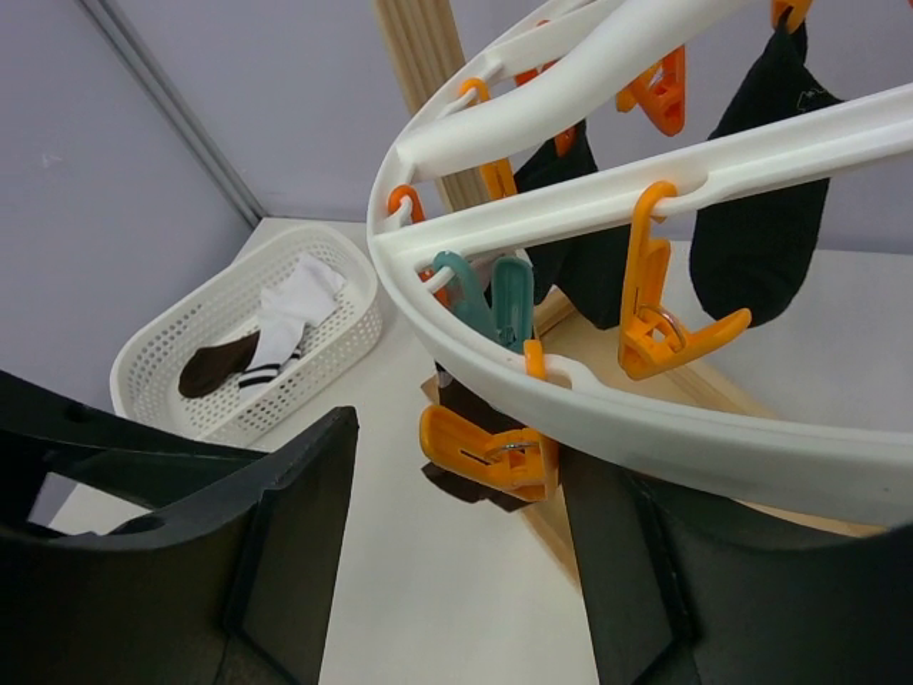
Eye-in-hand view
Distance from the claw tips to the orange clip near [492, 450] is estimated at 1.2 centimetres.
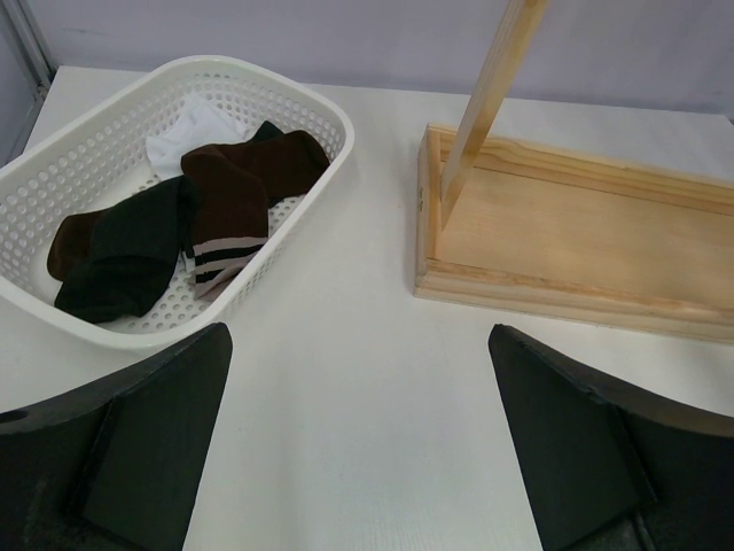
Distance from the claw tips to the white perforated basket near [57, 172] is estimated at 42.3 centimetres.
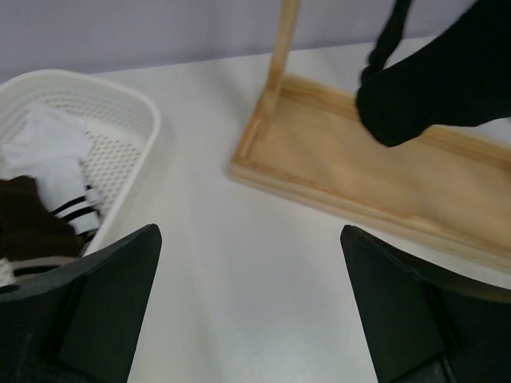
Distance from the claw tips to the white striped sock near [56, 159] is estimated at 43.2 centimetres.
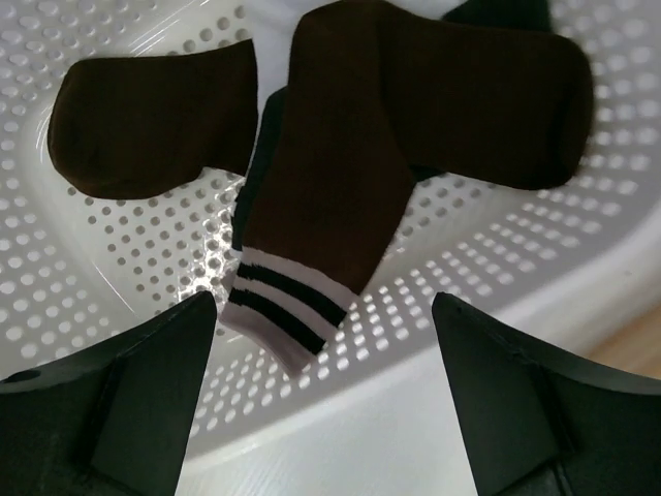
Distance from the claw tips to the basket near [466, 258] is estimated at 11.5 centimetres.
